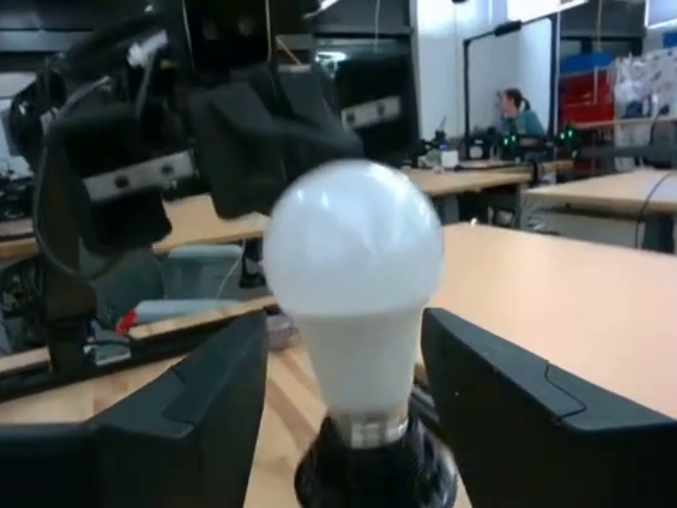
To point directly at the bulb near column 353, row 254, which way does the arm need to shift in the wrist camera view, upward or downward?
up
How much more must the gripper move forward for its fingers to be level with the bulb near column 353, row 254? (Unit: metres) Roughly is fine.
about 0.02 m
